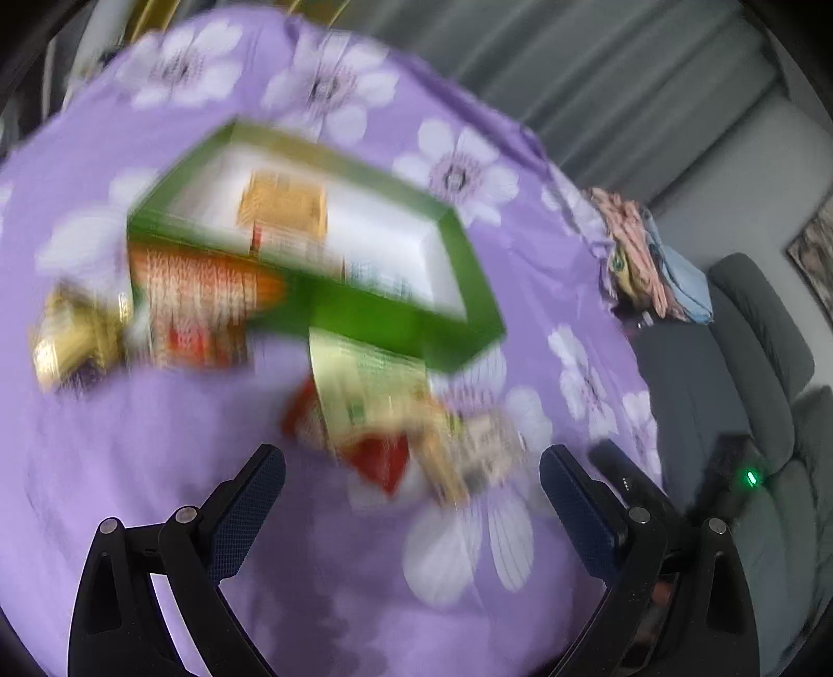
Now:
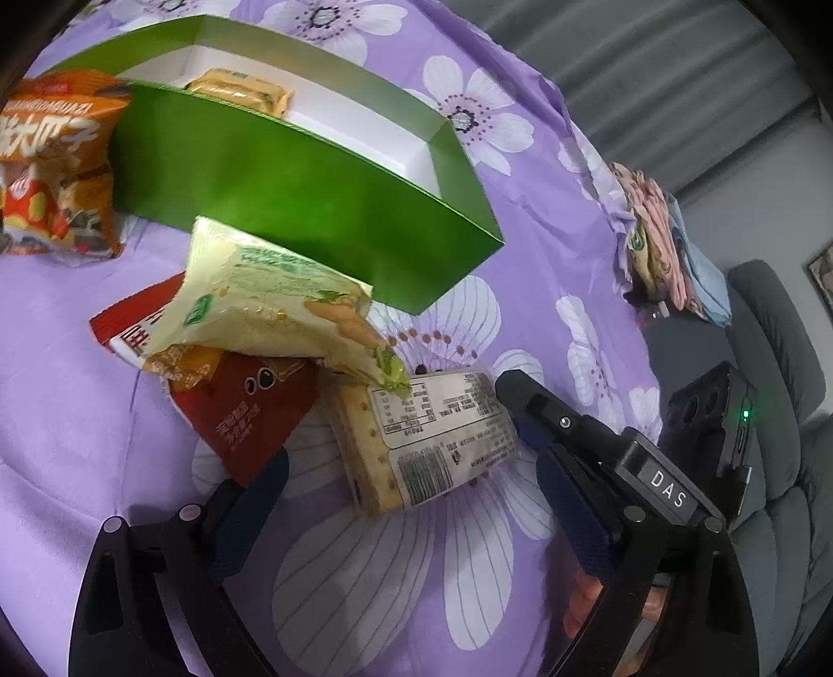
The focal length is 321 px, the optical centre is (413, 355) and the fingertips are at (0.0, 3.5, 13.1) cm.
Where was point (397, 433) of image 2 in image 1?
[458, 460]
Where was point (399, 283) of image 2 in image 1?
[439, 356]
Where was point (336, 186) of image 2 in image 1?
[394, 313]
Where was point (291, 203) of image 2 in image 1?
[364, 321]
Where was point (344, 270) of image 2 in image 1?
[404, 352]
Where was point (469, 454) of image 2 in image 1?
[497, 464]
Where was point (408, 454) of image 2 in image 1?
[466, 471]
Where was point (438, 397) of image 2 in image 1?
[476, 434]
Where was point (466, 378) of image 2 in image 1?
[490, 418]
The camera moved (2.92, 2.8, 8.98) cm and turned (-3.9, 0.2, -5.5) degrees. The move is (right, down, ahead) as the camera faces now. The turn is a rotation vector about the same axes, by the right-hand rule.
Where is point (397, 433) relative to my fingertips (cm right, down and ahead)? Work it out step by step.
Match in image 1: (458, 460)
Lens distortion: small
With the camera's turn undone = (458, 460) rotated by (3.9, -0.2, 5.5) degrees = (447, 440)
Shift in x = 447 − 397 = 50 px
Pixels from centre = 447 − 413 = 34 px
Depth = (focal length × move right − pixels from centre × move ahead) / shift = (321 × 2.92 − 34 × 8.98) / 50 = (937.32 − 305.32) / 50 = 632 / 50 = 12.6 cm
Right of the camera = (x − centre x) × depth / focal length = (397 − 413) × 12.6 / 321 = -0.6 cm
Down from the camera = (y − centre y) × depth / focal length = (433 − 355) × 12.6 / 321 = 3.1 cm
From the fingertips = (right, down, depth) − fingertips = (-0.6, 3.1, 12.6) − (0.0, 3.5, 13.1) = (-0.6, -0.4, -0.5) cm
Is that point where the fingertips would close? yes
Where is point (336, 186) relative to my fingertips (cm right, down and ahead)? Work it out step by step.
Match in image 1: (394, 313)
Lens distortion: too large to triangulate
Estimated depth ≈ 11.2 cm
Right of the camera ≈ -3.1 cm
Down from the camera ≈ -6.7 cm
From the fingertips = (right, down, depth) − fingertips = (-3.1, -6.7, 11.2) − (0.0, 3.5, 13.1) = (-3.1, -10.2, -1.9) cm
Is that point where the fingertips would close? no
